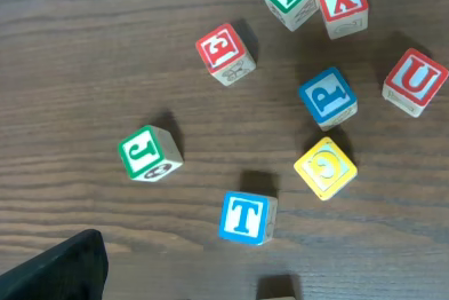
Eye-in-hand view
Input: Tell me the along-axis distance from the gripper's tips to the yellow cube located at (326, 170).
Output: 12.7 centimetres.
Input: left/right distance from the fingertips to the blue cube located at (326, 93)
Output: Right by 3.1 centimetres.
Input: What's the approach-axis offset to the blue cube located at (326, 93) from the fingertips?
Output: 15.7 centimetres.
Input: I need to center on the yellow cube located at (326, 170). Shift left or right?
Output: Right.
